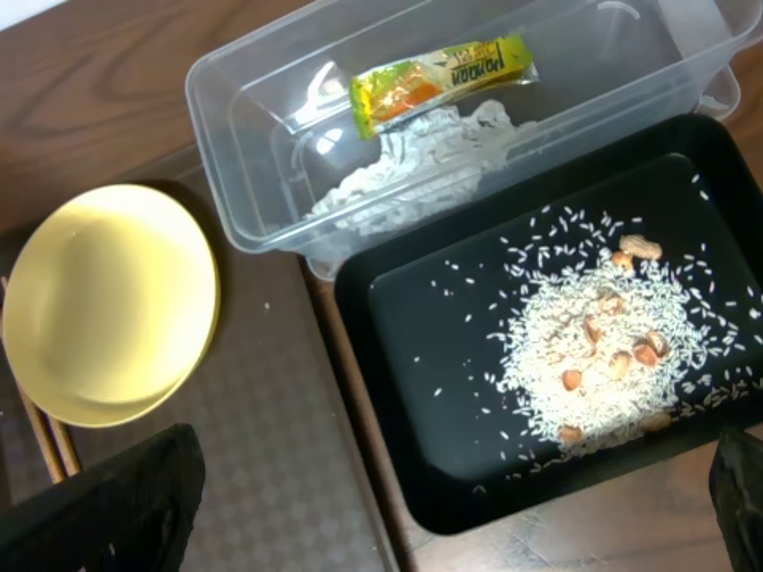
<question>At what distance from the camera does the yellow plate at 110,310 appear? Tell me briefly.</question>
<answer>Relative to the camera, the yellow plate at 110,310 sits at a depth of 41.1cm.</answer>
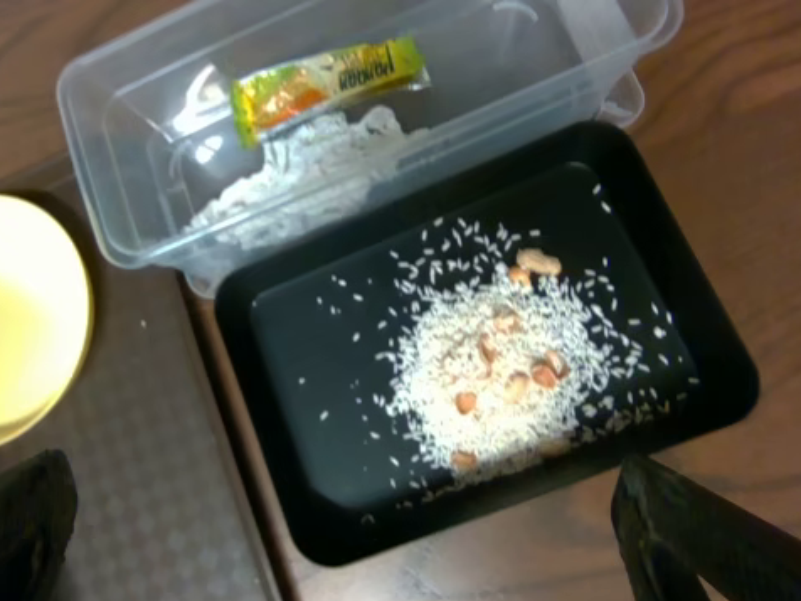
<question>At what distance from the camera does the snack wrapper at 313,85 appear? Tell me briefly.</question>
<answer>Relative to the camera, the snack wrapper at 313,85 sits at a depth of 36.6cm.</answer>
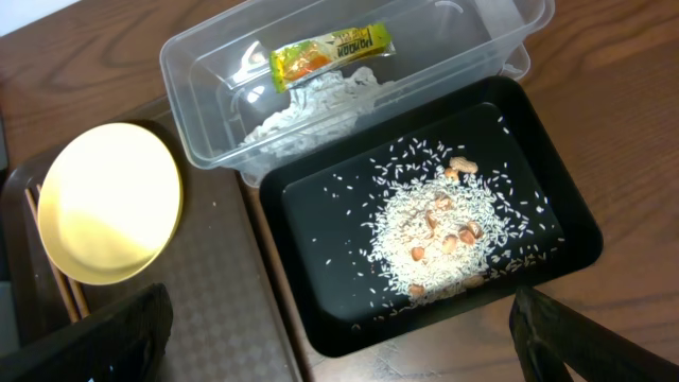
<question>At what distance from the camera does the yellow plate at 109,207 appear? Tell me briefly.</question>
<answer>Relative to the camera, the yellow plate at 109,207 sits at a depth of 41.1cm.</answer>
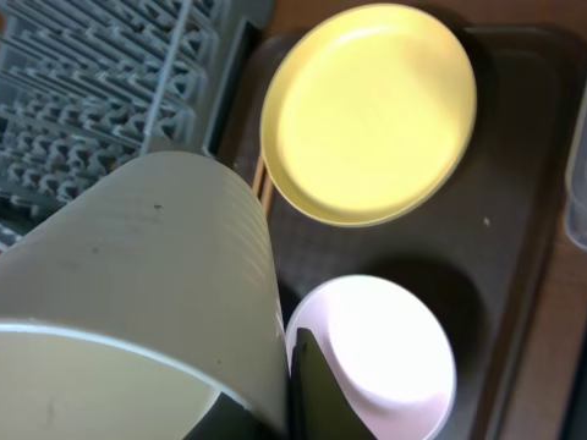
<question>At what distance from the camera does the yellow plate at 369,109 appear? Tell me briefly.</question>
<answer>Relative to the camera, the yellow plate at 369,109 sits at a depth of 34.9cm.</answer>
